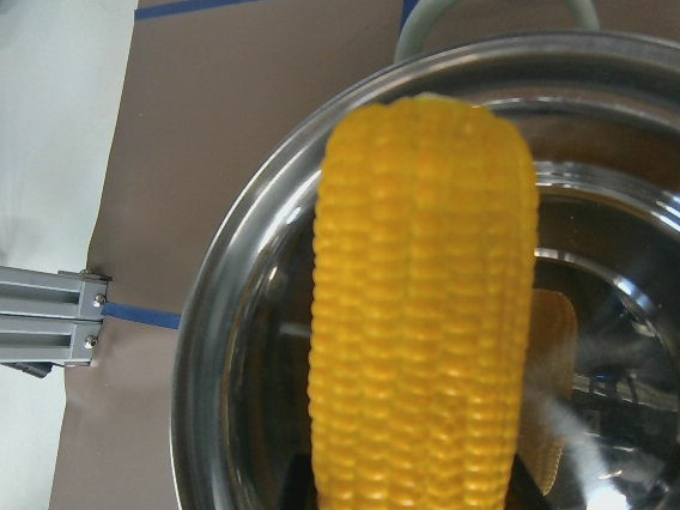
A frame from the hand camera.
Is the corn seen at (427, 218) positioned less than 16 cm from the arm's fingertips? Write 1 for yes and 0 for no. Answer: 1
